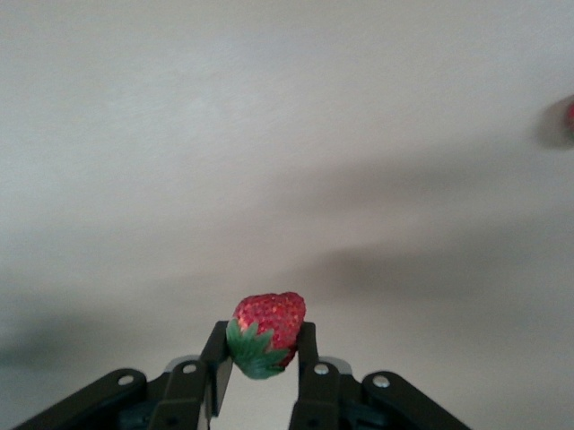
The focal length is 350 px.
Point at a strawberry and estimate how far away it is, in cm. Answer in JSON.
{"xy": [264, 327], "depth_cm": 13.4}
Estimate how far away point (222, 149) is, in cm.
24.7
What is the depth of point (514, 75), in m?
0.218
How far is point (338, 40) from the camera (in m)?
0.223
